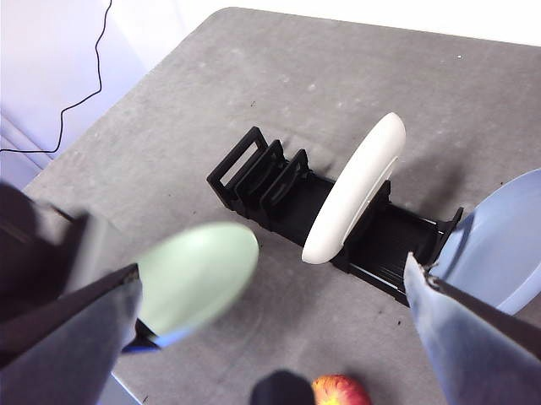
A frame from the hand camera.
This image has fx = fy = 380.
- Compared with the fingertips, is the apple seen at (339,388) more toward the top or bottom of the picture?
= bottom
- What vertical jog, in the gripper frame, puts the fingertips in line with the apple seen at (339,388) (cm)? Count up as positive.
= -23.1
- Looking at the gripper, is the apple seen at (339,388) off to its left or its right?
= right
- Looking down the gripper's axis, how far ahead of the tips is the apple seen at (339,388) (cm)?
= 16.4
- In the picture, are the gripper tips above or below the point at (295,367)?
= above
